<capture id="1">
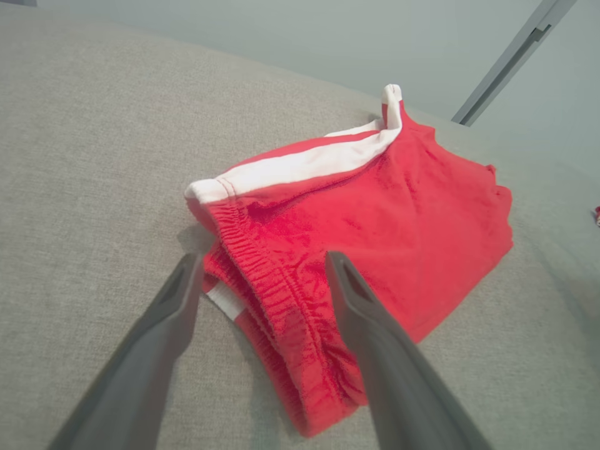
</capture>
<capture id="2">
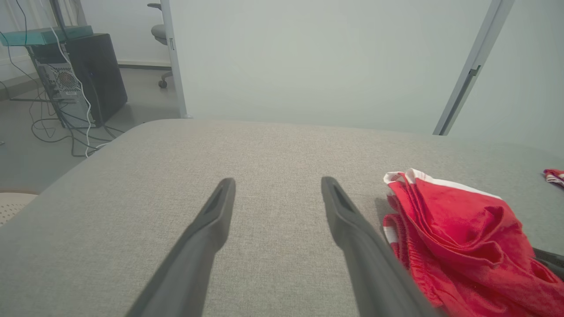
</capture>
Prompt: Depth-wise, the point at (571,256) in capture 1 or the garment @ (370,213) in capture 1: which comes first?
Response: The garment @ (370,213) in capture 1.

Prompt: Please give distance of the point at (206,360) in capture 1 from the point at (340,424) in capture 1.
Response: ~73 mm.

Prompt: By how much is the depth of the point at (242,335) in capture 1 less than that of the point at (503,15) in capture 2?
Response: 450 mm.

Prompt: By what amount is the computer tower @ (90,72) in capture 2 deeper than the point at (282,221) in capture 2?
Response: ~906 mm.

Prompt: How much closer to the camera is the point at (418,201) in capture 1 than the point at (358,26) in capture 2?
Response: 396 mm.

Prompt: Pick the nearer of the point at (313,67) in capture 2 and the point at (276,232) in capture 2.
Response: The point at (276,232) in capture 2.

